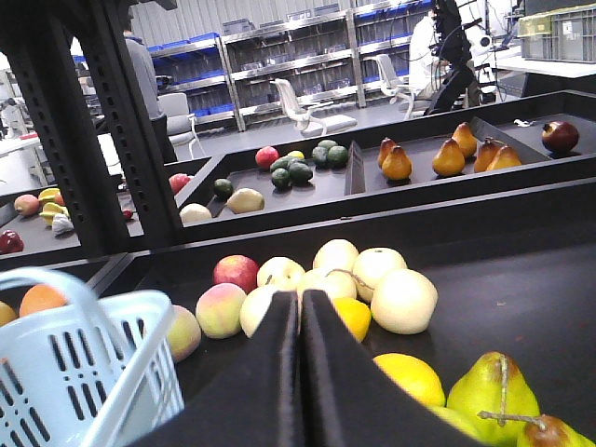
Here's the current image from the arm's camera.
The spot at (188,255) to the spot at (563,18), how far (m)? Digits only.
2.087
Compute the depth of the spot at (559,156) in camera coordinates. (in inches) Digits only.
43.4
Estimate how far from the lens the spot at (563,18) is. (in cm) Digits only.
207.2
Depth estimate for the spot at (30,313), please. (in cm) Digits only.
72.7
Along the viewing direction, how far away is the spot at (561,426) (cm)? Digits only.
32.0
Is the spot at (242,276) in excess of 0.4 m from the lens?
yes
